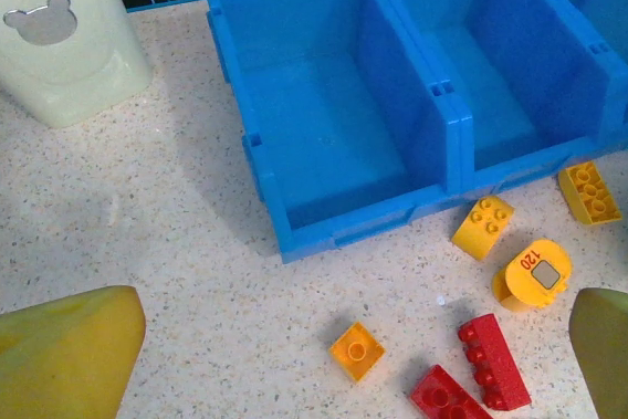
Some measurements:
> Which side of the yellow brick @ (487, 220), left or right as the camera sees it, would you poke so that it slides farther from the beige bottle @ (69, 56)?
left
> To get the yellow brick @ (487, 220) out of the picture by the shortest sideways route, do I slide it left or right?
right
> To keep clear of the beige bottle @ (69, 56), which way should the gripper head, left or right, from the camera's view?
right
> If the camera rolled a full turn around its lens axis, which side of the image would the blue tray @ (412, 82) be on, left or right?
right
